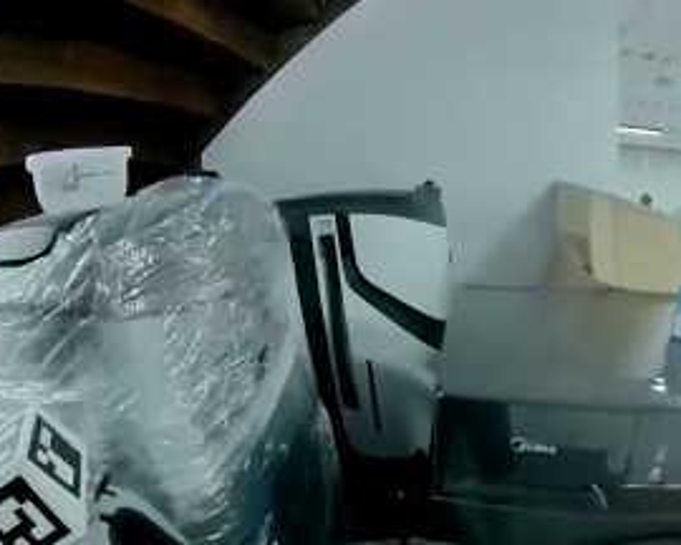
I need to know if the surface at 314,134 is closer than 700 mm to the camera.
no

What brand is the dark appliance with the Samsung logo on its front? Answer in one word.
Midea

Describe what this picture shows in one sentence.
A cluttered indoor space holds a large object wrapped in clear plastic with a white tub nearby, next to a dark Midea appliance and an open cardboard box, against a pale wall.

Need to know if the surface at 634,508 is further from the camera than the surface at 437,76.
no

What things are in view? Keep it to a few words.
Plastic-wrapped object, white tub, Midea appliance, cardboard box, black-and-white marker cube

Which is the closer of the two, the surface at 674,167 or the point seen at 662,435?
the point seen at 662,435

